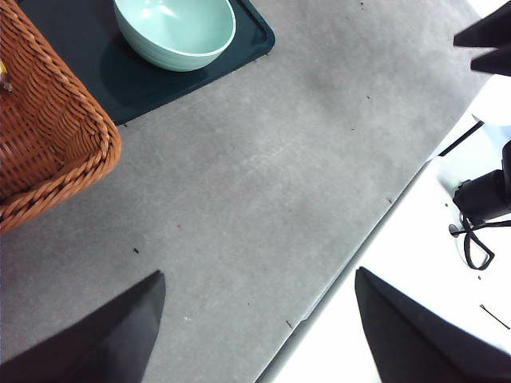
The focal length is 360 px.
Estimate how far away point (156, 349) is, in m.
0.292
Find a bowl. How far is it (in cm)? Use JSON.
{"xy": [176, 33], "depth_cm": 41.4}
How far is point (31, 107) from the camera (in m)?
0.294
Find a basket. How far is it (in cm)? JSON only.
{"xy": [47, 144], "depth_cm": 30.2}
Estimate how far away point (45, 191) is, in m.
0.240
